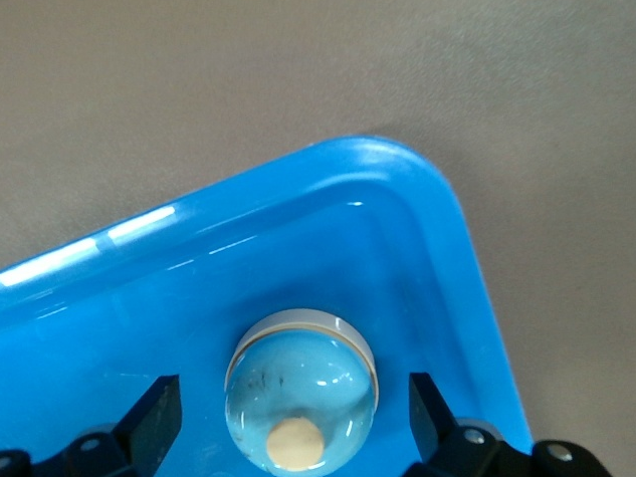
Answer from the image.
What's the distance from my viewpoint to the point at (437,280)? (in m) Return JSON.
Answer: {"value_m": 0.130}
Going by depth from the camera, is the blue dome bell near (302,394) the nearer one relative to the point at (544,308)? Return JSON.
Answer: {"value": true}
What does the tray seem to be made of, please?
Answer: The tray seems to be made of shiny, smooth plastic.
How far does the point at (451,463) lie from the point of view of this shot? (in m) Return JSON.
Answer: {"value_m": 0.092}
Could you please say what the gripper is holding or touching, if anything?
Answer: The gripper does not appear to be holding anything, as its fingers are open on either side of a round, domed object.
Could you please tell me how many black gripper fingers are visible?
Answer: Two gripper fingers.
